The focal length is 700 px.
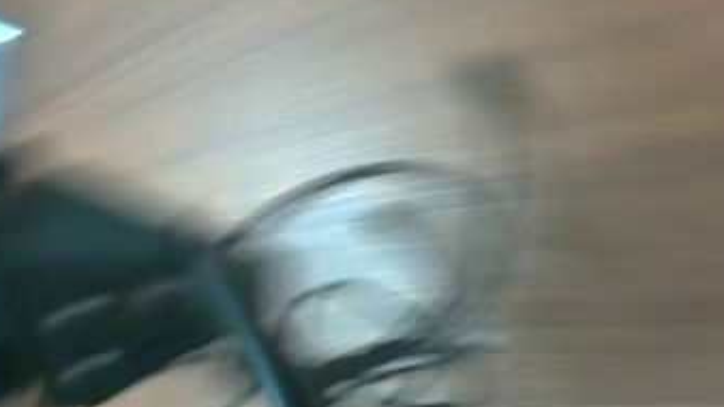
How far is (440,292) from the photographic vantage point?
1.228 ft

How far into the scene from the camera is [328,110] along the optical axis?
1.418 feet

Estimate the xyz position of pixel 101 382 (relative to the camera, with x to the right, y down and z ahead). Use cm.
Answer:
(-8.1, 5.6, 21.1)

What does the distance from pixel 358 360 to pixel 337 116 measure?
0.484 ft

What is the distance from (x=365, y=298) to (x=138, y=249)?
211 millimetres

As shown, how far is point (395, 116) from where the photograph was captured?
404mm

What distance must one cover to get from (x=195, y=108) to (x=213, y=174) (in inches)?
2.11

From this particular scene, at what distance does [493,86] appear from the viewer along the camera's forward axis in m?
0.372

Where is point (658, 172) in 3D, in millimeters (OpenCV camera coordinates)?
(134, -14, 320)

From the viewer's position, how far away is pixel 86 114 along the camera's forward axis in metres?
0.579

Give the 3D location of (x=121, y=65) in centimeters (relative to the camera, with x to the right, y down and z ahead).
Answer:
(-19.3, -11.0, 55.8)

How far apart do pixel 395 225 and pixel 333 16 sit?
140 mm

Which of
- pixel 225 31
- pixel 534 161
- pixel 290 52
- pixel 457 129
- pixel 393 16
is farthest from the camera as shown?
pixel 225 31

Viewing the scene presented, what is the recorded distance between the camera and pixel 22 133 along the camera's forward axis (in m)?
0.634

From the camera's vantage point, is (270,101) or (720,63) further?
(270,101)

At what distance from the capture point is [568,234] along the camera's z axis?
0.339 meters

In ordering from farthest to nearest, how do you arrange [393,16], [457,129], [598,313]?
1. [393,16]
2. [457,129]
3. [598,313]

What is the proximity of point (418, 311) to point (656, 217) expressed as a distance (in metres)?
0.131

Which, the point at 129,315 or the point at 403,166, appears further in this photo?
the point at 403,166

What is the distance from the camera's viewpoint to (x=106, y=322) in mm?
206

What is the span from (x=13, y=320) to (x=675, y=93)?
0.934 ft

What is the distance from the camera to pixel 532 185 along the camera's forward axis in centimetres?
35.3

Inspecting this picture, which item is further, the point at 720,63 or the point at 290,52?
the point at 290,52
